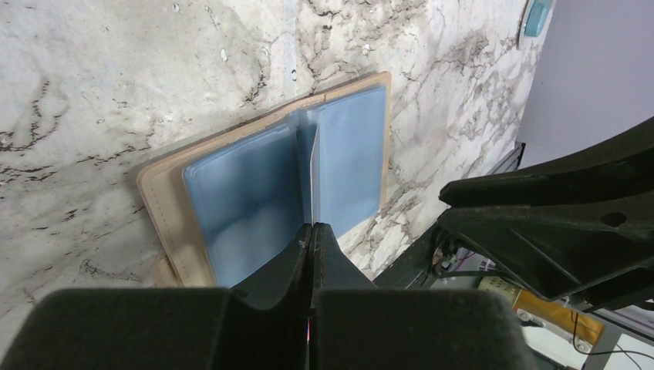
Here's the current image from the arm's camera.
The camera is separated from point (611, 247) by 169 mm.
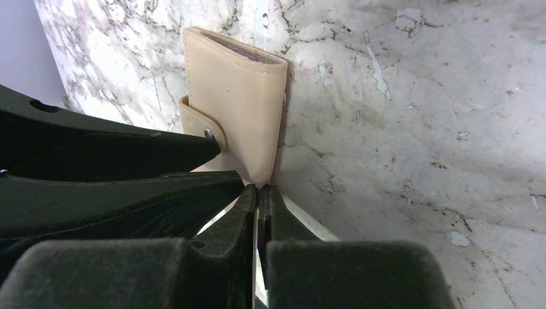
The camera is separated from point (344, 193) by 123 mm.
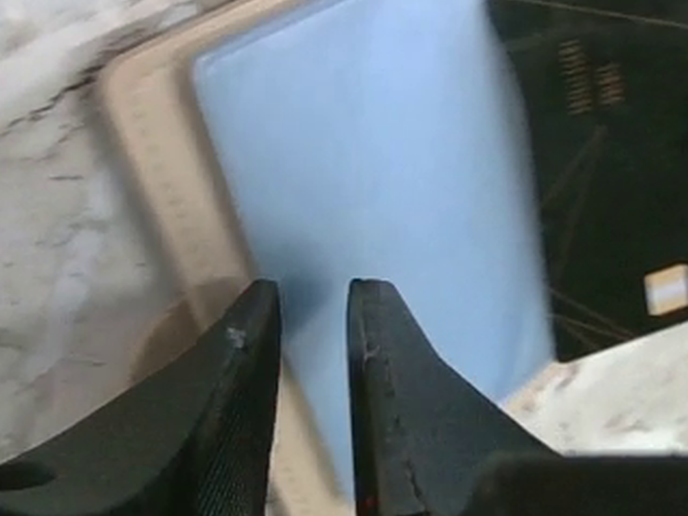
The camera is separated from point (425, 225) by 170 mm.
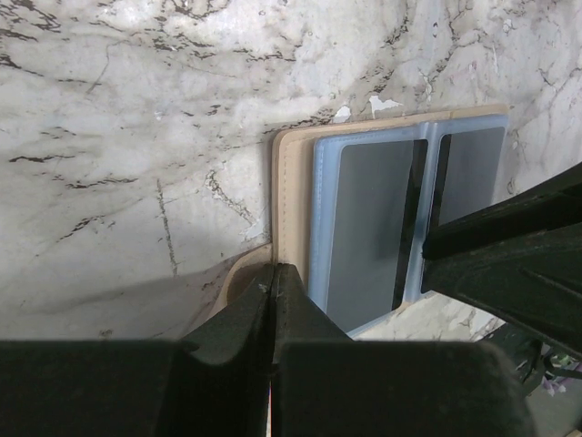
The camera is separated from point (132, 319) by 125 mm.
